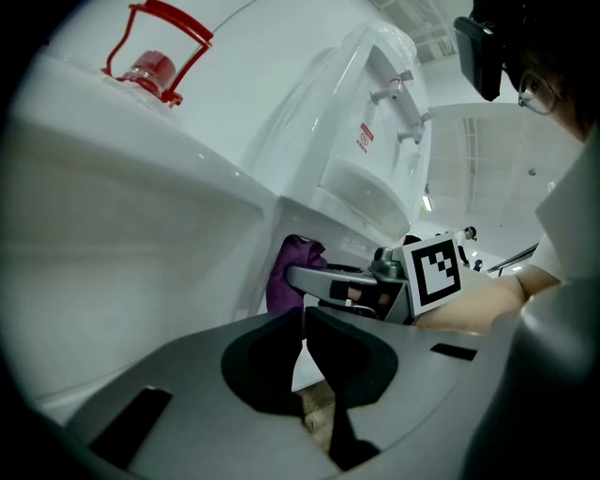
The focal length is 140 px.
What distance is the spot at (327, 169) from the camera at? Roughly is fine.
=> Somewhere near 5 in.
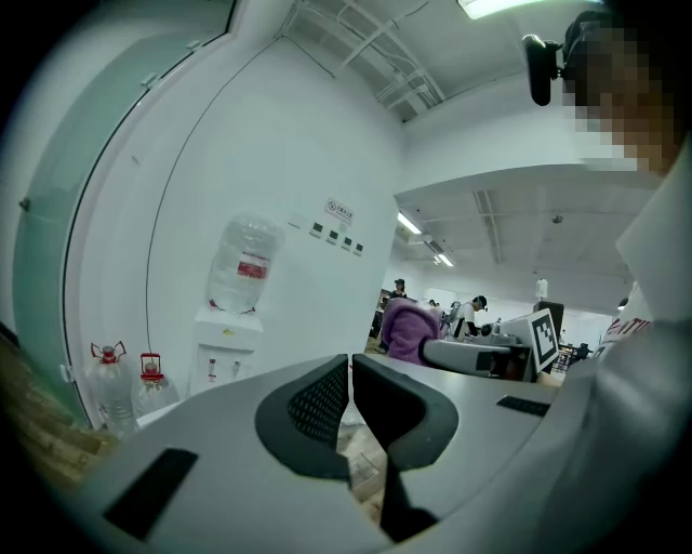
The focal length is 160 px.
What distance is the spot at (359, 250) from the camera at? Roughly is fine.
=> Somewhere near 51 in.
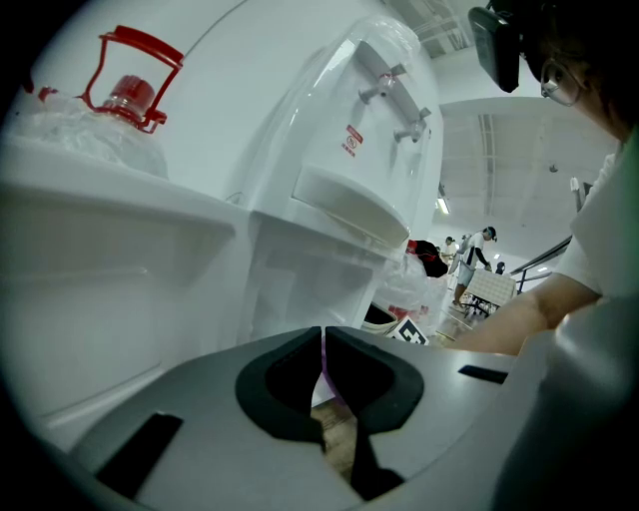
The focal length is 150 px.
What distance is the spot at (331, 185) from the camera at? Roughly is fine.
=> Somewhere near 5 in.
